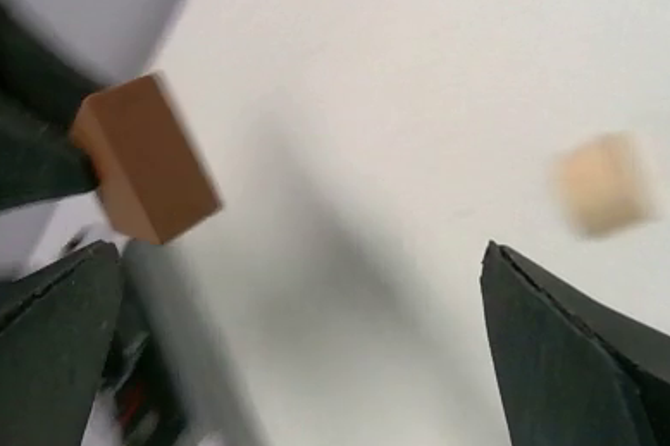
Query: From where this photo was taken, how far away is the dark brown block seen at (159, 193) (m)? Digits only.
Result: 0.22
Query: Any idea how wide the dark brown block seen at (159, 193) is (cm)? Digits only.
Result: 3
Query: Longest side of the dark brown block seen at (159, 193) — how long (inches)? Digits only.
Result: 2
